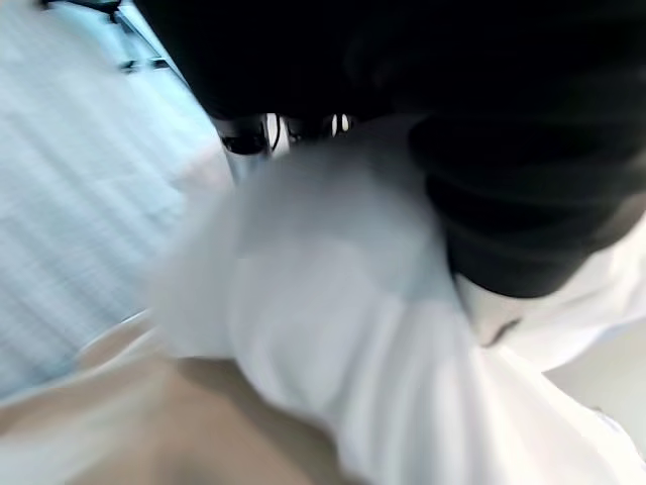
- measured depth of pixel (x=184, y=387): 151 millimetres
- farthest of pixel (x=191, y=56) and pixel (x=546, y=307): pixel (x=546, y=307)
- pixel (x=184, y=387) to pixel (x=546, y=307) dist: 160 millimetres
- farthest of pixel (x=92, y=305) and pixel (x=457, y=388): pixel (x=92, y=305)
